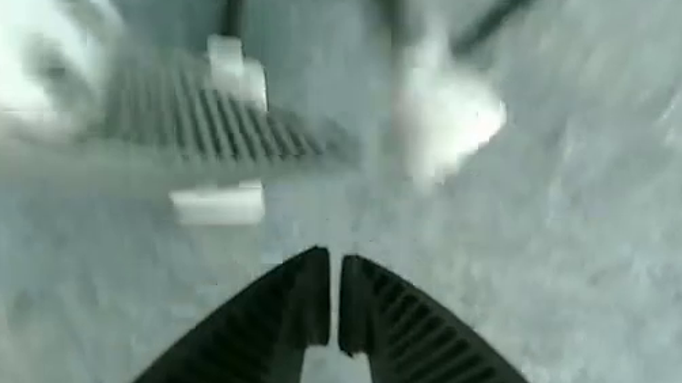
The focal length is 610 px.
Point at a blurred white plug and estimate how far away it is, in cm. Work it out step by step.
Position in the image: (444, 120)
Opposite edges: (399, 71), (470, 155)
Apparent span = sqrt((470 - 399)**2 + (155 - 71)**2) = 110 px
Real span ~ 4.0 cm
Distance from the camera = focal length * real span / apparent span = 610 * 4.0 / 110 = 22.2 cm
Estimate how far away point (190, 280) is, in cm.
21.7
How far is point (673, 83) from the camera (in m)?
0.229
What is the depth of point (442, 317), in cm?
10.8
